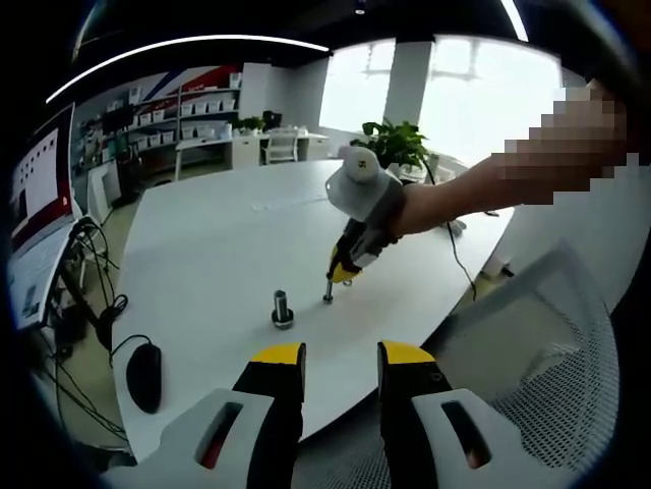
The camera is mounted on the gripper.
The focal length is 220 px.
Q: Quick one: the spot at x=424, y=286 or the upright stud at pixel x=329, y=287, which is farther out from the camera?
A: spot at x=424, y=286
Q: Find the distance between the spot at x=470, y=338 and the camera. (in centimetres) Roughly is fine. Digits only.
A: 29
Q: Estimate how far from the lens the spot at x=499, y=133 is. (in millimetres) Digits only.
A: 1533
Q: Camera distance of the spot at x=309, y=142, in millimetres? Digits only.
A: 2785
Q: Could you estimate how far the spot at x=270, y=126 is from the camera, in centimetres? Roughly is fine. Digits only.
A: 319
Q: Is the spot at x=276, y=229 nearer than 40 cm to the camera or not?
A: no
